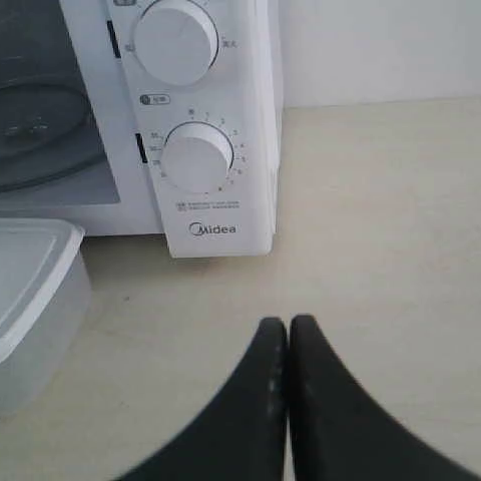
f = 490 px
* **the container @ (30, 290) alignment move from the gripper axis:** 160 millimeters to the left, 80 millimeters down
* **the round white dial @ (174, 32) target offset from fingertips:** 60 millimeters to the left, 73 millimeters up, 194 millimeters forward
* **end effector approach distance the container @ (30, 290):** 180 millimeters
